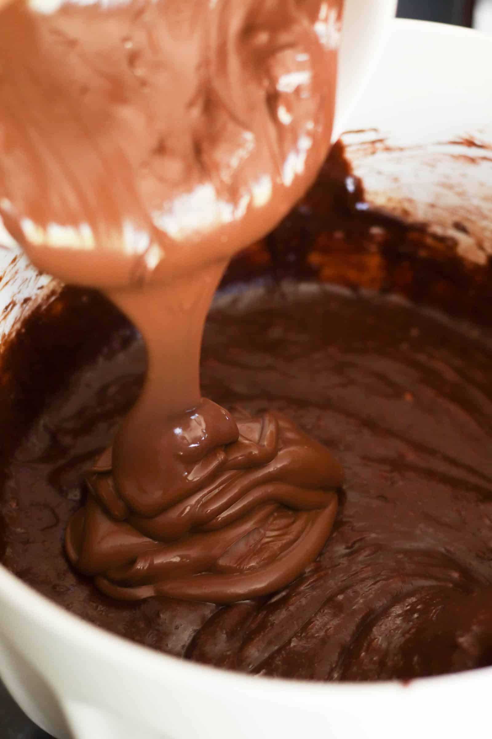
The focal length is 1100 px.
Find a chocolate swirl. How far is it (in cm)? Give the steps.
Position in the image: (212, 512)
Opposite edges: (70, 559), (340, 468)
Apparent span = √((340 − 70)² + (559 − 468)²) = 285 px
True span ≈ 10.0 cm
Distance = focal length × true span / apparent span = 1100 × 10.0 / 285 = 38.6 cm
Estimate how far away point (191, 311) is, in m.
0.35
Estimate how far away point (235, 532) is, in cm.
38.9
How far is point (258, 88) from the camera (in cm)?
33.9
